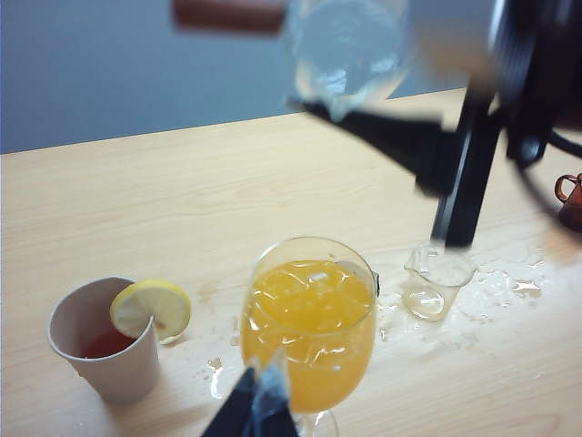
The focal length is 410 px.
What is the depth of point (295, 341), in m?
0.215
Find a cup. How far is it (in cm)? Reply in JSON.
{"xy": [124, 375], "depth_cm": 31.3}
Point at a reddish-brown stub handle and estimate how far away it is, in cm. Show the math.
Location: (239, 15)
Opposite edges: (174, 16), (284, 16)
Size in the image = 284 − 174 = 110 px
Actual size ≈ 4.6 cm
Depth = focal length × actual size / size in the image = 410 × 4.6 / 110 = 17.1 cm
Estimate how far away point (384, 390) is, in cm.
37.6
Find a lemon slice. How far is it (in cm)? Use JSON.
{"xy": [148, 298], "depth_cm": 31.0}
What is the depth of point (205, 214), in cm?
53.4
